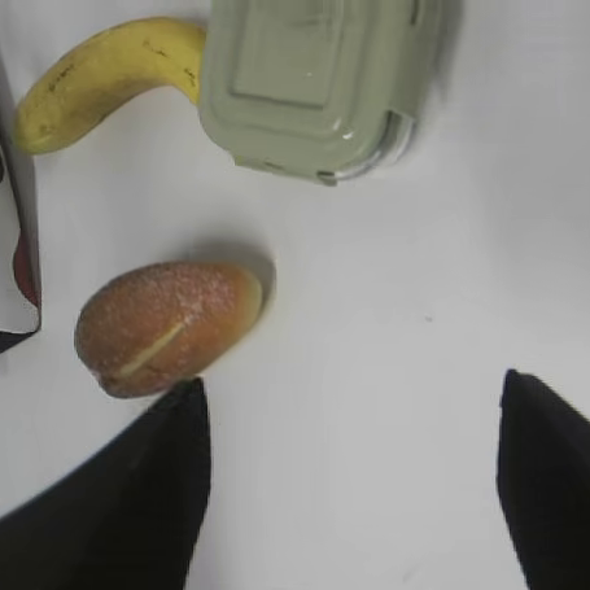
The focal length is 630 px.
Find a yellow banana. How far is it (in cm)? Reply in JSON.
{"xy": [140, 55], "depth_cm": 34.7}
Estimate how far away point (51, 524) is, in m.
0.073
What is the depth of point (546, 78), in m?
0.280
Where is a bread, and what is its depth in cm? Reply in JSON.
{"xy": [157, 324], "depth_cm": 30.4}
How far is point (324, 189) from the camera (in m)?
0.334
